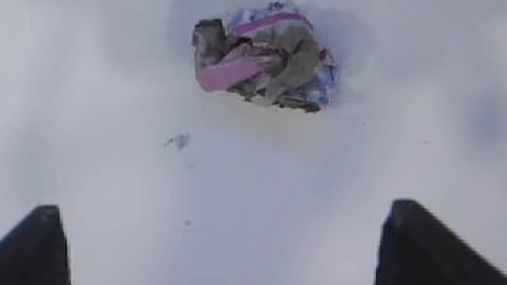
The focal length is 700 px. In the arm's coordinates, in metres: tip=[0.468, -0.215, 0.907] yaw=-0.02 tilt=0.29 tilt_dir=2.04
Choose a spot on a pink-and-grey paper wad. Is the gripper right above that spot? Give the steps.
Pink-and-grey paper wad: at (259, 57)
Spot straight below the gripper: (255, 103)
Offset right in the picture ≈ 0.001 m
Offset up in the picture ≈ 0.015 m
Picture right, in the arm's axes = (cos(yaw), sin(yaw)) = (cos(-0.02), sin(-0.02)) = (1.000, -0.020)
Picture up, in the arm's axes = (-sin(yaw), cos(yaw)) = (0.020, 1.000)
Move = offset right * picture right + offset up * picture up = 0.001 * (1.000, -0.020) + 0.015 * (0.020, 1.000) = (0.001, 0.015) m
New position = tip + move = (0.468, -0.215) + (0.001, 0.015) = (0.469, -0.200) m
Length of the move = sqrt(0.001^2 + 0.015^2) = 0.015 m
Lined up (within 0.02 m)? 0.015 < 0.02, so yes
